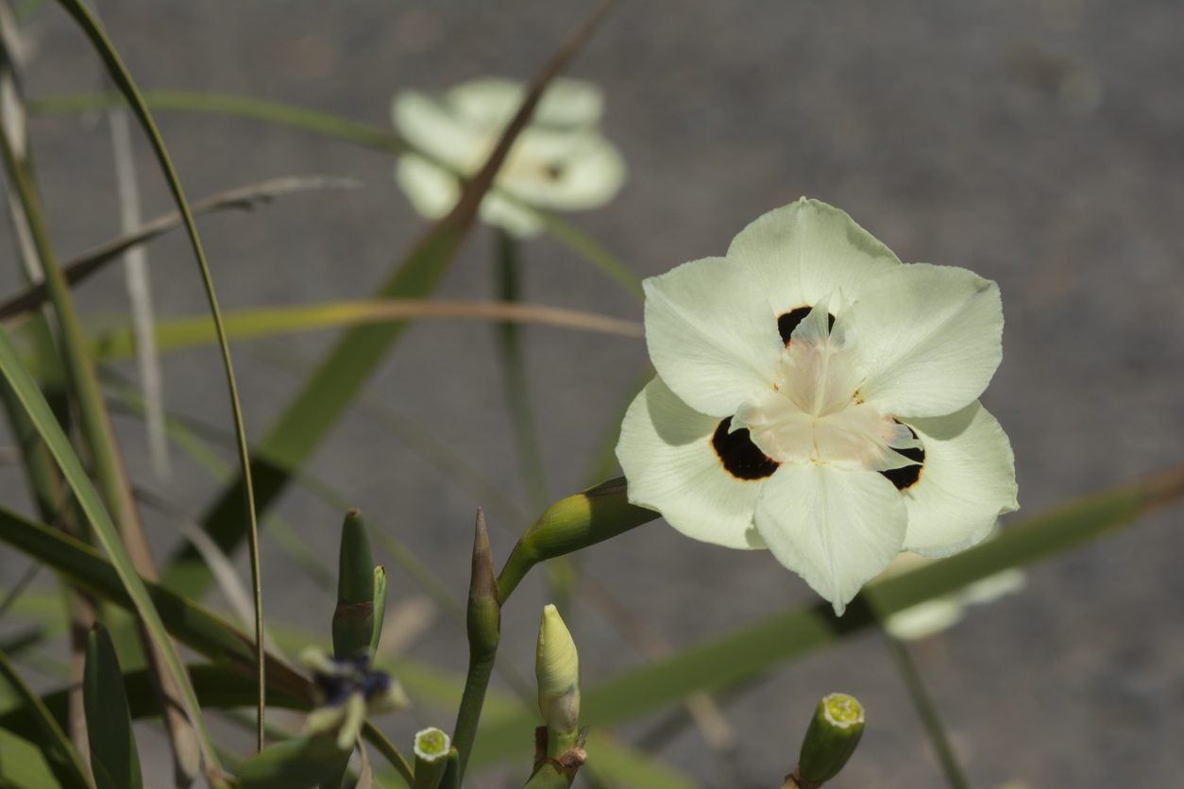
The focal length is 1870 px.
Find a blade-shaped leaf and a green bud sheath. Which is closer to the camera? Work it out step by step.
Blade-shaped leaf: pixel (353, 318), depth ≈ 34.1 cm
Green bud sheath: pixel (573, 528), depth ≈ 22.7 cm
Depths: 22.7 < 34.1
Answer: green bud sheath
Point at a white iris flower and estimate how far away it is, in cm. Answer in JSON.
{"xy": [820, 401], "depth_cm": 24.3}
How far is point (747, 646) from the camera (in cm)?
33.1
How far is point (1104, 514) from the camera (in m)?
0.328
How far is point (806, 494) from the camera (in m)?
0.232
